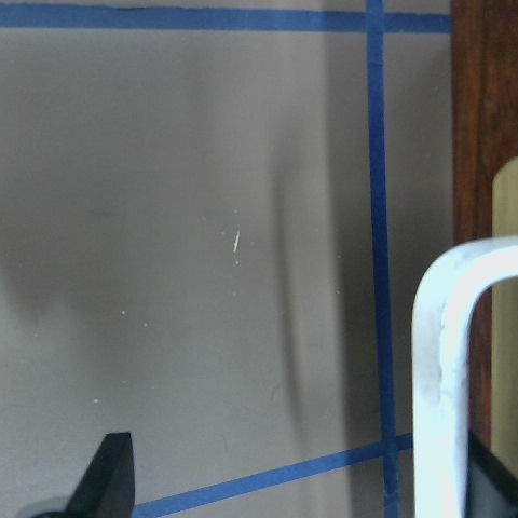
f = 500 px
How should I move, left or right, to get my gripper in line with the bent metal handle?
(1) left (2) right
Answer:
(2) right
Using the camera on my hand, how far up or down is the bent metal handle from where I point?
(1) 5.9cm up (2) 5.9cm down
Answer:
(1) 5.9cm up
